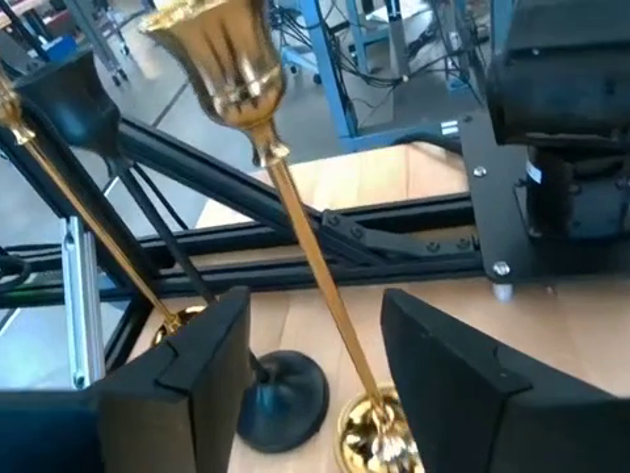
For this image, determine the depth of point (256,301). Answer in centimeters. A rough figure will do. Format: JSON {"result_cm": 36}
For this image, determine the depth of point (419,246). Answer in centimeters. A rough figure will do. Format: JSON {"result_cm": 31}
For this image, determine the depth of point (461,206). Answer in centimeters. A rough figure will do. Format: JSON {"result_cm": 34}
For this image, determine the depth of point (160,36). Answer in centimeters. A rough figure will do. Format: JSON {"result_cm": 8}
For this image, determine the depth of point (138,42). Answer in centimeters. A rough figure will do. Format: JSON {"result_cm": 466}
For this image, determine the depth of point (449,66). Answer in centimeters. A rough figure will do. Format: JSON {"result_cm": 201}
